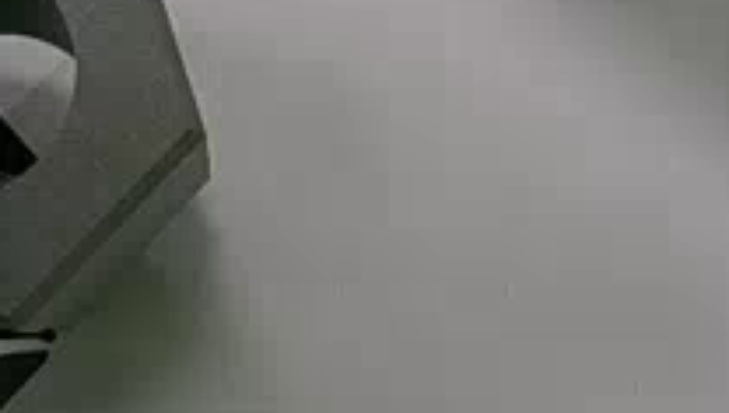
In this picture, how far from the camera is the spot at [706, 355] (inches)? approx. 8.7 in
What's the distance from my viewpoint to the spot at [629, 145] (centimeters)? approx. 25.3 cm
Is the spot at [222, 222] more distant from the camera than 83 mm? yes
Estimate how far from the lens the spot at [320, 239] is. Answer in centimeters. approx. 20.6 cm
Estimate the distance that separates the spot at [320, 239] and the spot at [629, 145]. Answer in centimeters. approx. 11.4 cm
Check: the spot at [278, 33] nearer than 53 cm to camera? yes
